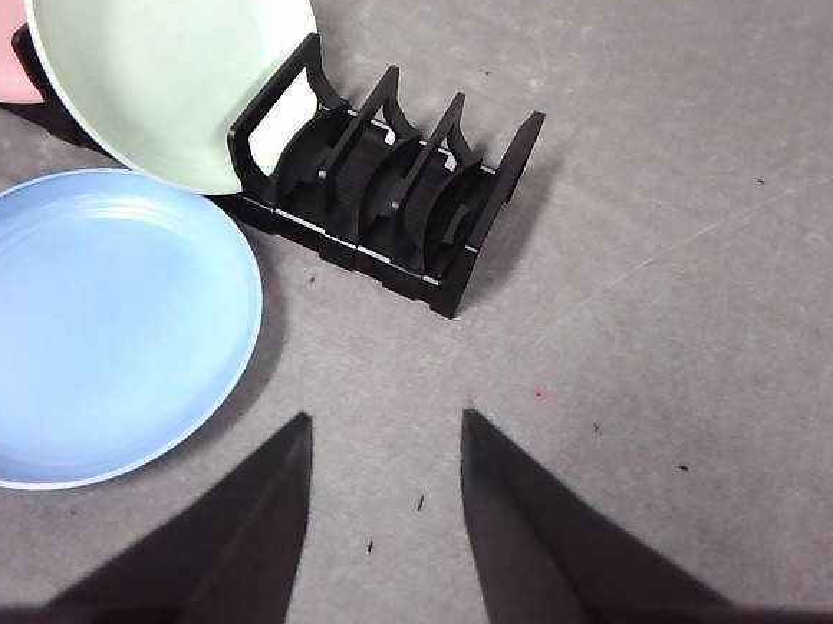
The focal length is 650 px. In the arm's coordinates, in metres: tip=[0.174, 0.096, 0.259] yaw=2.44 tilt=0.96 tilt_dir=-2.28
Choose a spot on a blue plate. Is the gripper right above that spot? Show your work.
Blue plate: pixel (91, 300)
Where the gripper would land: (370, 608)
Offset right in the picture ≈ -0.171 m
Offset up in the picture ≈ 0.161 m
Picture right, in the arm's axes = (cos(yaw), sin(yaw)) = (cos(2.44), sin(2.44)) = (-0.764, 0.645)
Picture up, in the arm's axes = (-sin(yaw), cos(yaw)) = (-0.645, -0.764)
Move = offset right * picture right + offset up * picture up = -0.171 * (-0.764, 0.645) + 0.161 * (-0.645, -0.764) = (0.027, -0.233) m
New position = tip + move = (0.174, 0.096) + (0.027, -0.233) = (0.201, -0.137) m
Length of the move = sqrt(0.027^2 + (-0.233)^2) = 0.235 m
Lined up (within 0.02 m)? 0.235 >= 0.02, so no
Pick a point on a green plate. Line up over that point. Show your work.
Green plate: pixel (161, 32)
Where the gripper would land: (370, 608)
Offset right in the picture ≈ -0.138 m
Offset up in the picture ≈ 0.308 m
Picture right, in the arm's axes = (cos(yaw), sin(yaw)) = (cos(2.44), sin(2.44)) = (-0.764, 0.645)
Picture up, in the arm's axes = (-sin(yaw), cos(yaw)) = (-0.645, -0.764)
Move = offset right * picture right + offset up * picture up = -0.138 * (-0.764, 0.645) + 0.308 * (-0.645, -0.764) = (-0.093, -0.324) m
New position = tip + move = (0.174, 0.096) + (-0.093, -0.324) = (0.081, -0.228) m
Length of the move = sqrt((-0.093)^2 + (-0.324)^2) = 0.337 m
Lined up already (within 0.02 m)? 0.337 >= 0.02, so no
